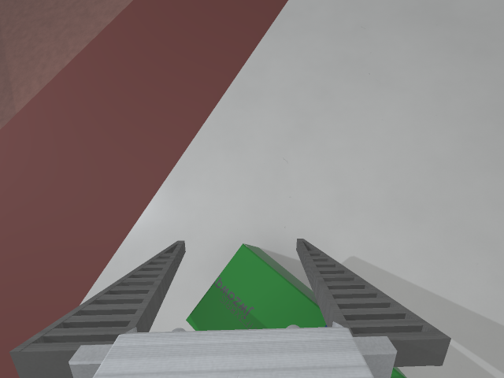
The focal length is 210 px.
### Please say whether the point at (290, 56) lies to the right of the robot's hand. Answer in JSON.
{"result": true}

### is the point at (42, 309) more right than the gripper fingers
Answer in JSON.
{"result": false}

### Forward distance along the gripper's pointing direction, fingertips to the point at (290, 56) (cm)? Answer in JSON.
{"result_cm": 13.0}

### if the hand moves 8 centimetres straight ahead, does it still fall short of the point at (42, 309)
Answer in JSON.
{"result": false}

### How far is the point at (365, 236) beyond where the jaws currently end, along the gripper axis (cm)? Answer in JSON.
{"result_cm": 1.5}

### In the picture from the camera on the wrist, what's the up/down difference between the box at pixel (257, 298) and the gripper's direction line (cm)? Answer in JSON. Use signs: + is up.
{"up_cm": -1.0}

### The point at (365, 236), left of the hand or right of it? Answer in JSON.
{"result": "right"}

